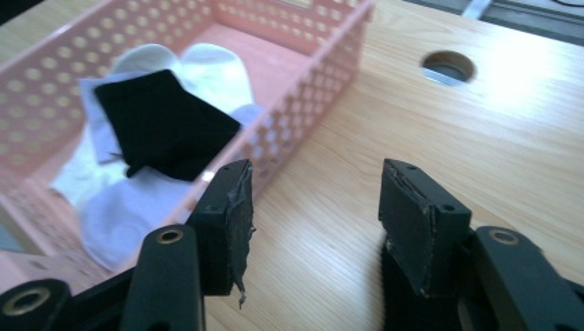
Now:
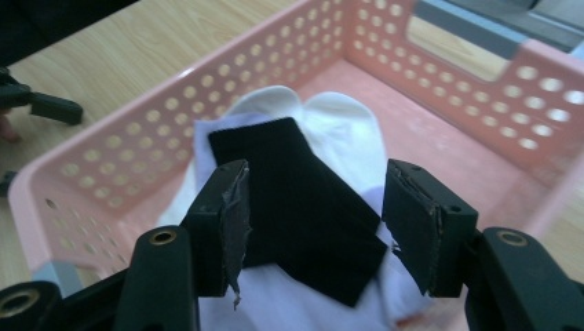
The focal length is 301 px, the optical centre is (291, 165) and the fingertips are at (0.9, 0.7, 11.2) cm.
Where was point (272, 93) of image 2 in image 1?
[148, 51]
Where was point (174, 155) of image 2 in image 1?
[67, 113]
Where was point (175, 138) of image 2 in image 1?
[63, 96]
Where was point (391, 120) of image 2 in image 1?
[255, 60]
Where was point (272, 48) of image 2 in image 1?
[137, 13]
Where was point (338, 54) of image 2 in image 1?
[209, 19]
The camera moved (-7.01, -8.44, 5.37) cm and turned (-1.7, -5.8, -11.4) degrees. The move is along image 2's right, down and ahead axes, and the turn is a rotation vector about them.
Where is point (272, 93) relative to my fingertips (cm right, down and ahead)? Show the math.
Match in image 1: (148, 51)
Lens distortion: small
With the camera's turn undone = (148, 51) rotated by (1.7, 5.8, 11.4) degrees = (207, 23)
Disparity in y = 23 − 93 = -70 px
Pixels from centre = 23 − 165 = -142 px
Depth = (focal length × move down − pixels from centre × move ahead) ÷ disparity = (301 × (-8.44) − (-142) × 5.37) ÷ (-70) = (-2540.44 − (-762.54)) ÷ (-70) = -1777.9 ÷ (-70) = 25.4 cm
Right of the camera = (x − centre x) × depth ÷ focal length = (272 − 291) × 25.4 ÷ 301 = -1.6 cm
Down from the camera = (y − centre y) × depth ÷ focal length = (93 − 165) × 25.4 ÷ 301 = -6.1 cm
From the fingertips = (right, down, depth) − fingertips = (-1.6, -6.1, 25.4) − (0.9, 0.7, 11.2) = (-2.5, -6.8, 14.2) cm
Between the fingers? no
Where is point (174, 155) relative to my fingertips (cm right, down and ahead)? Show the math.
Match in image 1: (67, 113)
Lens distortion: small
With the camera's turn undone = (67, 113) rotated by (1.7, 5.8, 11.4) degrees = (124, 69)
Disparity in y = 69 − 155 = -86 px
Pixels from centre = 69 − 165 = -96 px
Depth = (focal length × move down − pixels from centre × move ahead) ÷ disparity = (301 × (-8.44) − (-96) × 5.37) ÷ (-86) = (-2540.44 − (-515.52)) ÷ (-86) = -2024.92 ÷ (-86) = 23.5 cm
Right of the camera = (x − centre x) × depth ÷ focal length = (174 − 291) × 23.5 ÷ 301 = -9.1 cm
Down from the camera = (y − centre y) × depth ÷ focal length = (155 − 165) × 23.5 ÷ 301 = -0.8 cm
From the fingertips = (right, down, depth) − fingertips = (-9.1, -0.8, 23.5) − (0.9, 0.7, 11.2) = (-10.0, -1.5, 12.3) cm
Between the fingers? no
